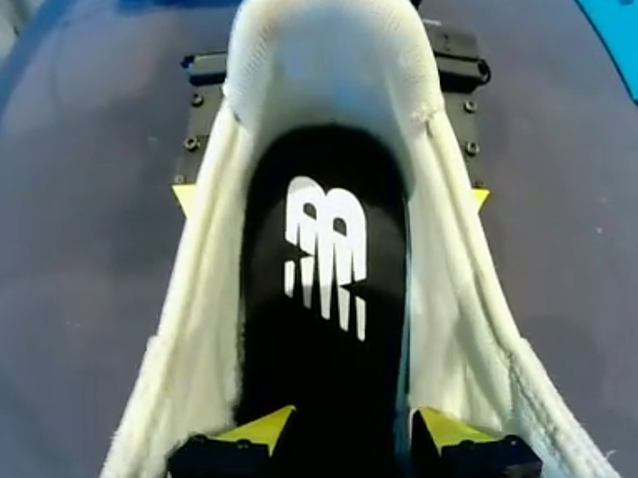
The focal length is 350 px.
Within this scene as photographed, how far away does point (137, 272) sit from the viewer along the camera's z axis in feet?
0.558

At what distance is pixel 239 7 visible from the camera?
0.222 m

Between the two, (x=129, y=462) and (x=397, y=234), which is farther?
(x=397, y=234)

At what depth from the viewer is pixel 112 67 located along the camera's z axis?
8.48 inches

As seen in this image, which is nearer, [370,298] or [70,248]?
[370,298]

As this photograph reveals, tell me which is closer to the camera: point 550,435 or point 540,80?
point 550,435

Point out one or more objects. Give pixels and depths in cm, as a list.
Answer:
- shoe (460, 322): 8.6 cm
- black insole (325, 255): 11.3 cm

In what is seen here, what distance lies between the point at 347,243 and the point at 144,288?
11.7cm

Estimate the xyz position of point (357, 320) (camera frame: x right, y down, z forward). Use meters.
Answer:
(0.012, 0.026, 0.110)

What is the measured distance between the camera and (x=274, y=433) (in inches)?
3.53

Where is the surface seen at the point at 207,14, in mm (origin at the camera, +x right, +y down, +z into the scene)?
(-90, -176, 222)

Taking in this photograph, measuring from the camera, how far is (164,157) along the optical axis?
0.187 m

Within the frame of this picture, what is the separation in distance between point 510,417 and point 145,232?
18.5 cm

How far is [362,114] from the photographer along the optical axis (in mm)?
99

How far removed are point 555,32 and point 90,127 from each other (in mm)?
366

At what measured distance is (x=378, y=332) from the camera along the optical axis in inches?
4.30

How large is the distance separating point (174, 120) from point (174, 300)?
15.7 centimetres

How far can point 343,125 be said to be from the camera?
108mm
